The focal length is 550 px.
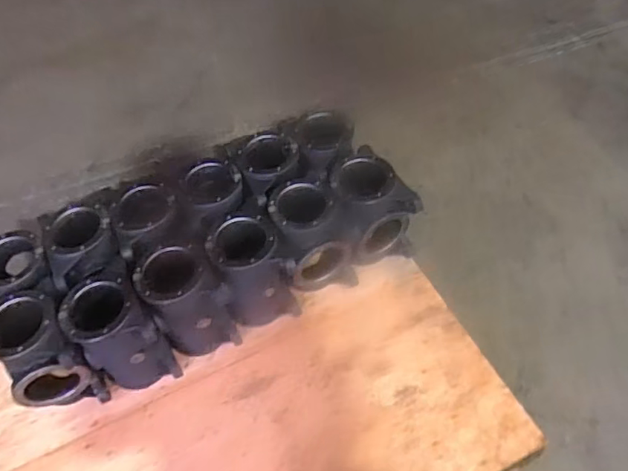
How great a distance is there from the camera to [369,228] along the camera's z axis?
1299 millimetres

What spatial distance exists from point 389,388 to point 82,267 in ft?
2.546

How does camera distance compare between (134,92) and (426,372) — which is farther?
(134,92)

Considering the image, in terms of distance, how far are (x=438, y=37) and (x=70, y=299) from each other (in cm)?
209.6

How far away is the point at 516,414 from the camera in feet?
4.146

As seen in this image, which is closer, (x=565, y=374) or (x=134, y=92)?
(x=565, y=374)

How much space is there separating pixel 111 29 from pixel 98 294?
1.652m

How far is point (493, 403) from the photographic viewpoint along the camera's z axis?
4.227 feet

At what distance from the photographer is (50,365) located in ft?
3.834

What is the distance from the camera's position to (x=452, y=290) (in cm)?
174.7

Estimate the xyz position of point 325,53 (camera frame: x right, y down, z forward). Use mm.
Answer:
(53, -866, 2597)

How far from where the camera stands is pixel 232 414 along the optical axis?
1.299m

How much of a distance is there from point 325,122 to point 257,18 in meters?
1.591

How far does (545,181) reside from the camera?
1988mm

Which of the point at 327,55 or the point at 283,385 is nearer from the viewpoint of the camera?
the point at 283,385

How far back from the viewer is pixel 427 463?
1.212m

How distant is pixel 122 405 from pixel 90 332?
0.738 feet

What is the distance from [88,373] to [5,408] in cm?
27.2

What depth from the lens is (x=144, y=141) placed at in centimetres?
204.1

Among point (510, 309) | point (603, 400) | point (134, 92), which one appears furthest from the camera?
point (134, 92)

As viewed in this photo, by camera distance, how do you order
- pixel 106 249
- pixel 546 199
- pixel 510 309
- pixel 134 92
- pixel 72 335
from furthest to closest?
pixel 134 92, pixel 546 199, pixel 510 309, pixel 106 249, pixel 72 335

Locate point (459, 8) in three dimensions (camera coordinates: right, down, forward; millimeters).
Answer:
(697, -1087, 2620)

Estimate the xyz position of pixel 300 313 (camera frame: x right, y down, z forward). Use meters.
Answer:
(-0.035, 0.206, 1.450)
